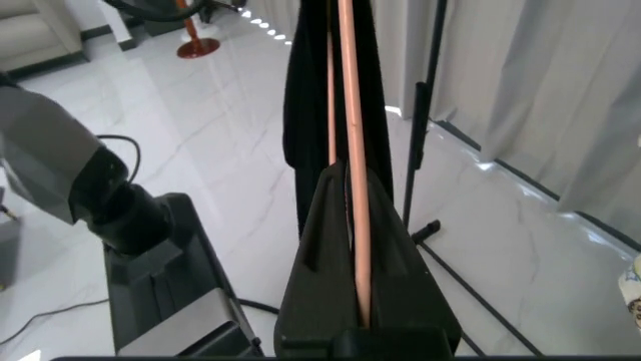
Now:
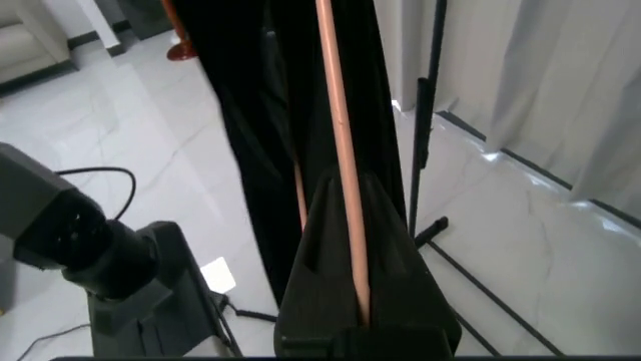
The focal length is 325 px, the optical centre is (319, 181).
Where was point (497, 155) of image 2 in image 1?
[491, 165]
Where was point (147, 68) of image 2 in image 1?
[157, 64]
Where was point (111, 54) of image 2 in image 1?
[122, 48]
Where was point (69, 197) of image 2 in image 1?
[104, 153]
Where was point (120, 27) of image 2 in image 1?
[133, 23]
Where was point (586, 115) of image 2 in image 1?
[576, 130]
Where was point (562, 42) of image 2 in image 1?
[556, 60]
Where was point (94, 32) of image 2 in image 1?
[107, 26]
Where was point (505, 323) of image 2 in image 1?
[489, 323]
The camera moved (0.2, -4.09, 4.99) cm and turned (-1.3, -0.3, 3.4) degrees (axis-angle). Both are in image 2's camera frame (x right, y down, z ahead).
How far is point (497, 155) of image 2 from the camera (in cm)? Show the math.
Same point in image 1: (491, 165)
Lens distortion: small
Corrected for the turn = (491, 165) rotated by (1.3, 0.3, -3.4) degrees = (492, 147)
Parallax in y = 147 - 155 = -8 px, too small to triangulate
Estimated depth ≈ 151.7 cm
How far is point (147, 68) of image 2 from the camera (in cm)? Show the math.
Same point in image 1: (157, 64)
Lens distortion: small
Corrected for the turn = (157, 64) rotated by (1.3, 0.3, -3.4) degrees = (151, 66)
Parallax in x = 151 - 147 = 4 px, too small to triangulate
Estimated depth ≈ 271.1 cm
